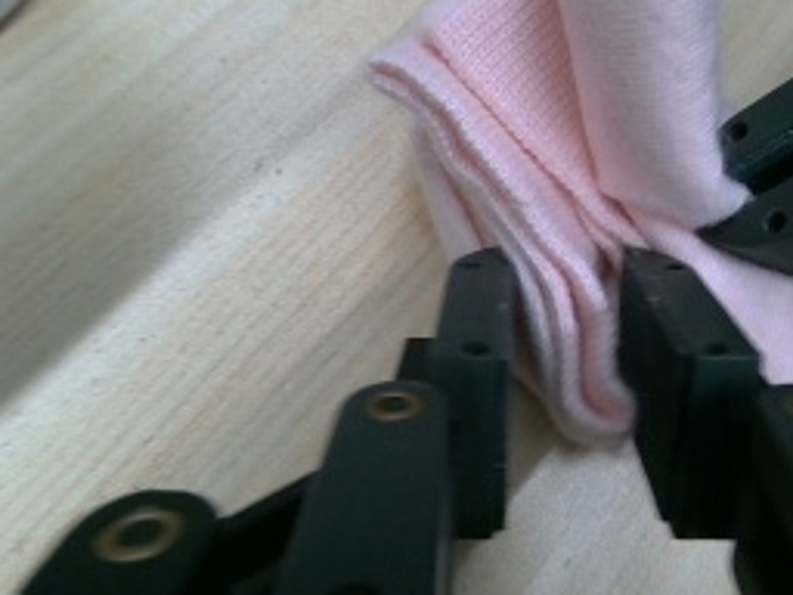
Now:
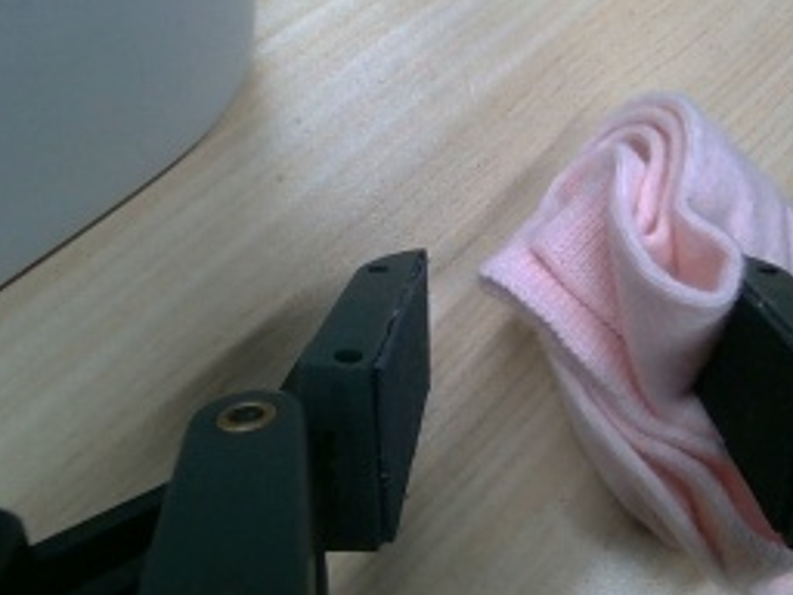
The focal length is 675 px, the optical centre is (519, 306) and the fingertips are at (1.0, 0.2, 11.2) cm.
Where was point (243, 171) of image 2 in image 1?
[64, 52]
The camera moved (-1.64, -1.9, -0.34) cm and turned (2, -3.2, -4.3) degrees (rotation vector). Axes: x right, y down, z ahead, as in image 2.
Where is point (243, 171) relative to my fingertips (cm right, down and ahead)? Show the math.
Match in image 1: (64, 52)
Lens distortion: small
Corrected for the turn = (64, 52) rotated by (-2, 3.2, 4.3) degrees = (140, 56)
Disparity in y = 56 − 171 = -115 px
Pixels from centre = 56 − 306 = -250 px
Depth = (focal length × move down − pixels from centre × move ahead) / disparity = (675 × (-1.9) − (-250) × (-0.34)) / (-115) = (-1282.5 − 85) / (-115) = -1367.5 / (-115) = 11.9 cm
Right of the camera = (x − centre x) × depth / focal length = (243 − 519) × 11.9 / 675 = -4.9 cm
Down from the camera = (y − centre y) × depth / focal length = (171 − 306) × 11.9 / 675 = -2.4 cm
Offset = (right, down, depth) − fingertips = (-4.9, -2.4, 11.9) − (1.0, 0.2, 11.2) = (-5.9, -2.6, 0.7) cm
Between the fingers? no
